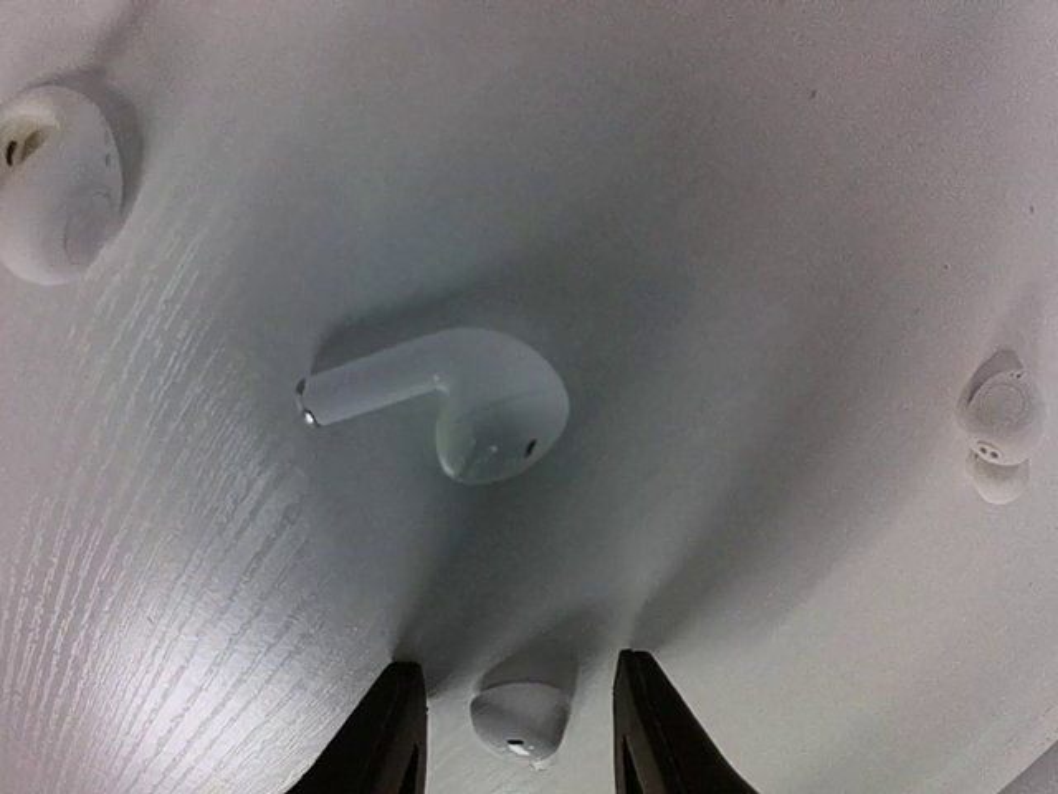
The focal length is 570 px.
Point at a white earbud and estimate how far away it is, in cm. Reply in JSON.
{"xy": [505, 412], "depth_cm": 6.8}
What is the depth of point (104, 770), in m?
0.10
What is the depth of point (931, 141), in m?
0.06
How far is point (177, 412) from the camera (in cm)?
6.6
